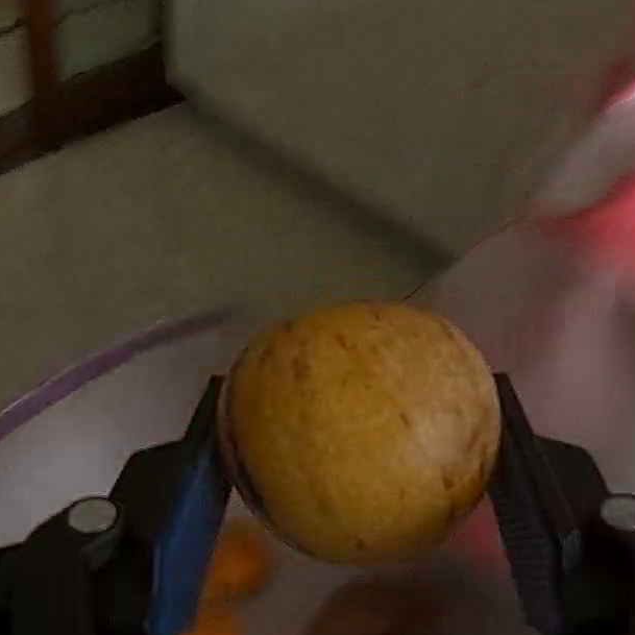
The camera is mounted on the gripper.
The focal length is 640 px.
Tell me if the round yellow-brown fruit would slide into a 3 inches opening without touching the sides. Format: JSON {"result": true}
